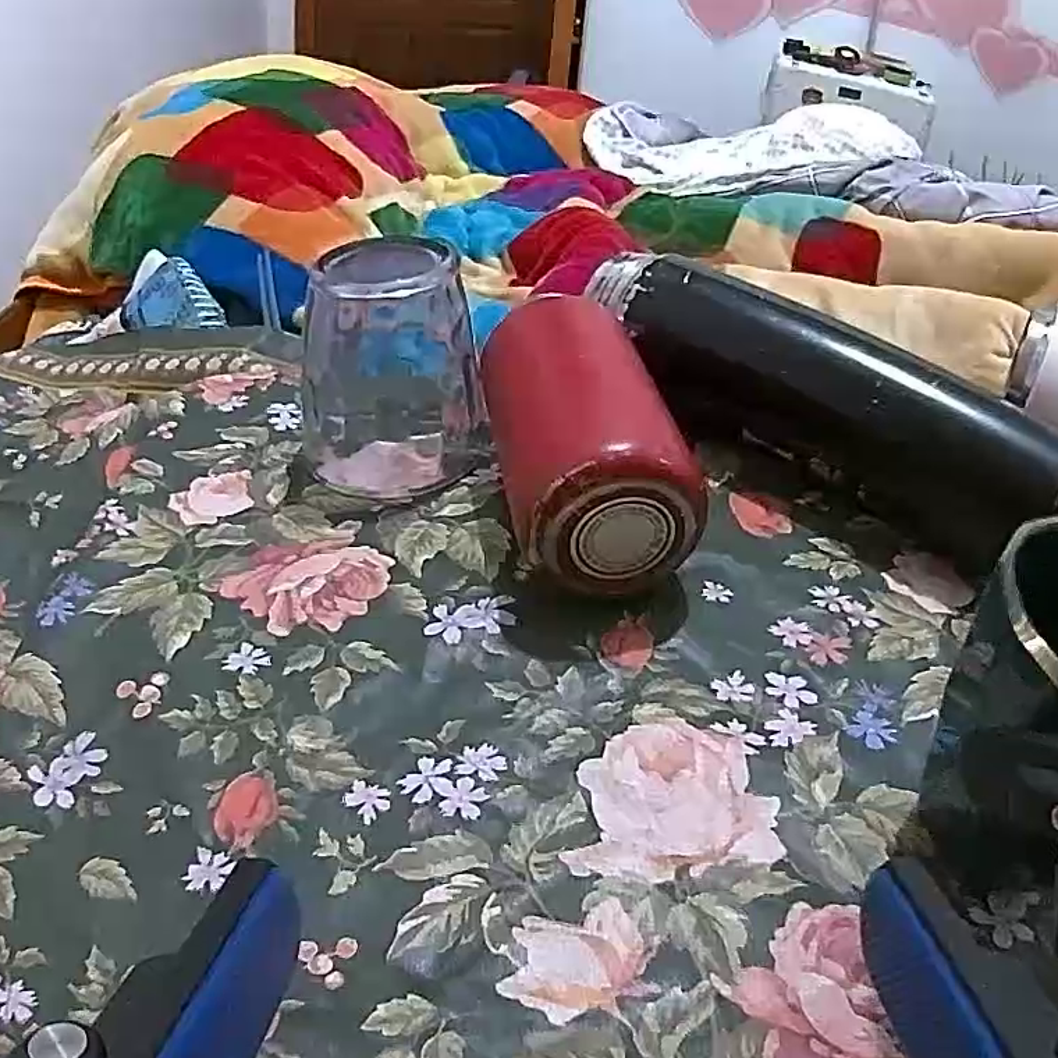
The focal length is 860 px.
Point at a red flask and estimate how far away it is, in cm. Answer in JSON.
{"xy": [606, 487], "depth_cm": 24.2}
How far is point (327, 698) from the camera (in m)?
0.246
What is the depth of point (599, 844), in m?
0.220
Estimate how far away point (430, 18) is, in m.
2.110
